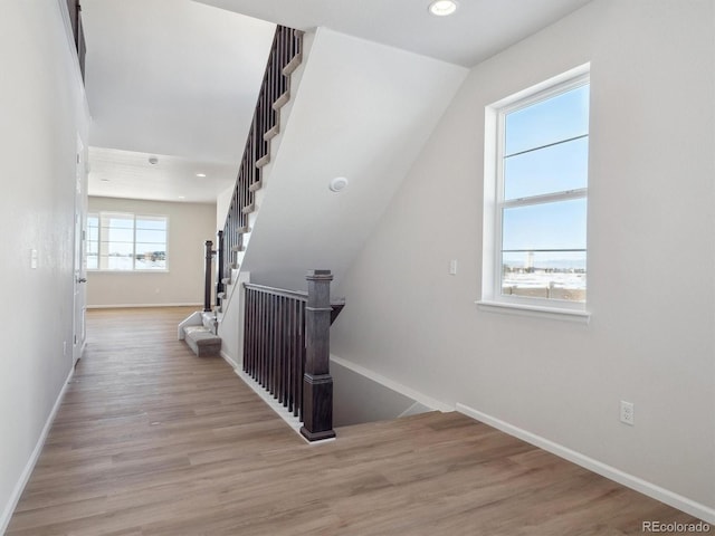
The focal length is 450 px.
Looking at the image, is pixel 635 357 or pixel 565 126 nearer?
pixel 635 357

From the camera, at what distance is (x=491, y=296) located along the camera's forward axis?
3193 millimetres

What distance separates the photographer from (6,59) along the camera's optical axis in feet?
5.75

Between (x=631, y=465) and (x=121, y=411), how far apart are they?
128 inches

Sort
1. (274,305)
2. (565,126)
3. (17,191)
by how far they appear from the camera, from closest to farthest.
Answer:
(17,191) < (565,126) < (274,305)

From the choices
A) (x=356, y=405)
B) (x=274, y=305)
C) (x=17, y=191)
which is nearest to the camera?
(x=17, y=191)

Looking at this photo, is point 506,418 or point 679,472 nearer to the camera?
point 679,472

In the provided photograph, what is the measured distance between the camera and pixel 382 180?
3977 millimetres

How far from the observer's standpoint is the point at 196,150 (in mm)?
6477

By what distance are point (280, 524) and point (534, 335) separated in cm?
181

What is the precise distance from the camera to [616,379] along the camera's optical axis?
7.70 feet

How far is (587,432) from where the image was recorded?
97.5 inches

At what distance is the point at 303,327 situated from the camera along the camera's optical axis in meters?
3.14

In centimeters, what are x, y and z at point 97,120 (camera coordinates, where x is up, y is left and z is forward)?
(177, 311, 543)

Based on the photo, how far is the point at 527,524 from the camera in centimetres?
190

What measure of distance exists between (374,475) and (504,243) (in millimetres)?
1758

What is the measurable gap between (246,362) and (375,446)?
7.18 feet

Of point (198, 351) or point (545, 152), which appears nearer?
point (545, 152)

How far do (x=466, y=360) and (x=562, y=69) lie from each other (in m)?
1.99

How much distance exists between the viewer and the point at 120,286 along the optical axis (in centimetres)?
1081

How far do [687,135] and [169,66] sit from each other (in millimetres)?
4102

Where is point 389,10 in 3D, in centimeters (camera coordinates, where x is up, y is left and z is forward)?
(147, -18, 258)

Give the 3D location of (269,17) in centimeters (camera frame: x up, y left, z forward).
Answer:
(150, 53, 271)
